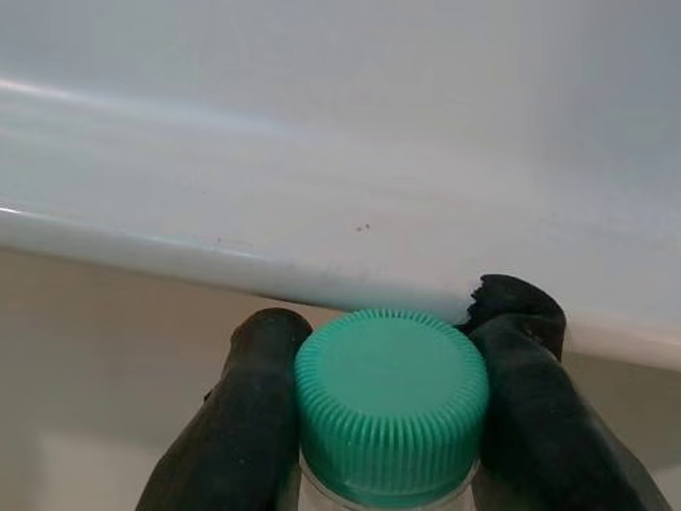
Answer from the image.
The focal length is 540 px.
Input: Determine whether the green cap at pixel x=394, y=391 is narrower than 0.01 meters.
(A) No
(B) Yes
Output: A
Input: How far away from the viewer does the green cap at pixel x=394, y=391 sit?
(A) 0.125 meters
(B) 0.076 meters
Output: B
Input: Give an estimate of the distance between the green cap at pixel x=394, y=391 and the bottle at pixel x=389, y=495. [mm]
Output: 14 millimeters.
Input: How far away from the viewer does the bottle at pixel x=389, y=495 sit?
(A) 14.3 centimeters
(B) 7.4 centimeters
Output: B
